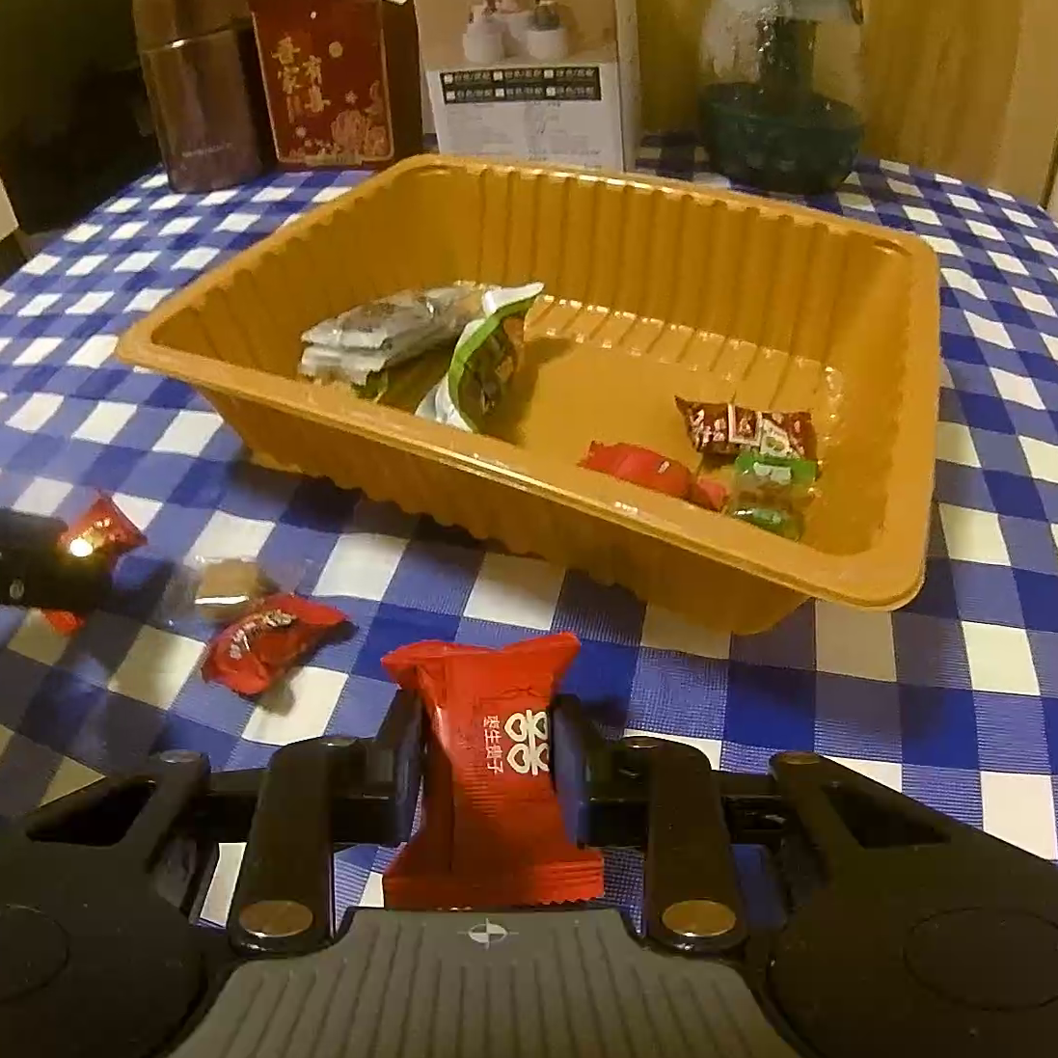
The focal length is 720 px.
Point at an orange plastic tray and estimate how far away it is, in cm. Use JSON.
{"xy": [683, 290], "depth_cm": 31.5}
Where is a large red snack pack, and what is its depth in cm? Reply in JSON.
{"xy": [490, 843], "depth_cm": 12.5}
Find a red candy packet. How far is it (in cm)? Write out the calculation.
Location: (259, 647)
Opposite edges: (247, 613), (291, 666)
Span in the image = √((291 - 247)² + (666 - 613)²) = 69 px
Actual span ≈ 2.1 cm
Distance = focal length · actual span / span in the image = 720 · 2.1 / 69 = 21.9 cm
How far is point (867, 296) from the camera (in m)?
0.268
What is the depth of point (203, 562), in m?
0.250
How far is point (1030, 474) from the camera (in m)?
0.244
